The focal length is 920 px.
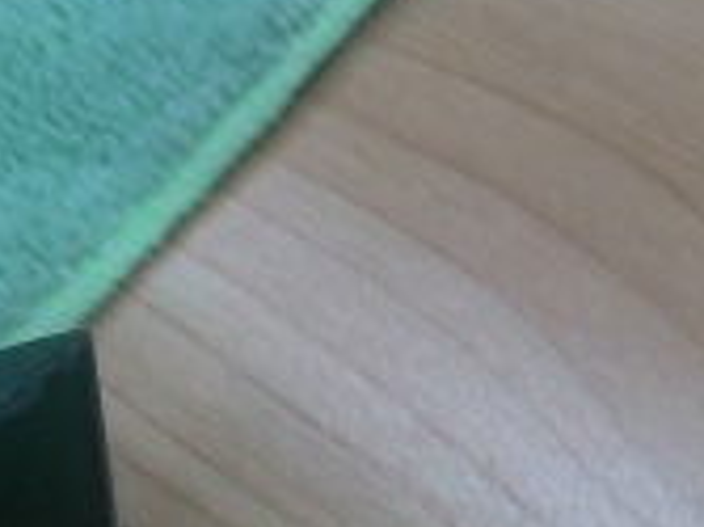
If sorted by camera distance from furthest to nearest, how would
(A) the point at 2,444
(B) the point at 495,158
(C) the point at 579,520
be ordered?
(B) the point at 495,158 > (C) the point at 579,520 > (A) the point at 2,444

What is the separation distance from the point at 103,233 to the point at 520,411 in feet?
0.186

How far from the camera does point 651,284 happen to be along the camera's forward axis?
0.106 m

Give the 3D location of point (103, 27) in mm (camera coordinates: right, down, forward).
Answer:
(-35, -33, 137)

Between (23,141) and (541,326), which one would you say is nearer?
(541,326)

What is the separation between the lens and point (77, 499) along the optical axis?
0.081 m

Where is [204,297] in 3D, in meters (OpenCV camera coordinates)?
(-0.017, 0.004, 0.113)

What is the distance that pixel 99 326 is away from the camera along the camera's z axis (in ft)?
0.371

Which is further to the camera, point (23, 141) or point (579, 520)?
point (23, 141)

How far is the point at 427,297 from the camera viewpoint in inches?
4.31

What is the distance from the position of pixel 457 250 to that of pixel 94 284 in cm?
4.4

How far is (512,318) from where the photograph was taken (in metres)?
0.107

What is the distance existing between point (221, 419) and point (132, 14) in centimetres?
6.4

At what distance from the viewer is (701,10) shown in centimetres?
12.6

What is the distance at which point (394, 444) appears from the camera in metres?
0.101

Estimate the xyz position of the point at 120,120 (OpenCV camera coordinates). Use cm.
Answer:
(-3.0, -1.9, 12.8)

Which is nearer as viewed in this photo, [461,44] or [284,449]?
[284,449]

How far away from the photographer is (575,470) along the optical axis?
97 millimetres

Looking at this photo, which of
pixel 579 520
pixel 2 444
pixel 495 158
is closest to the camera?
pixel 2 444

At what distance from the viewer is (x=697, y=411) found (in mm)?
98

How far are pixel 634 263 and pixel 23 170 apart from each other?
3.13 inches
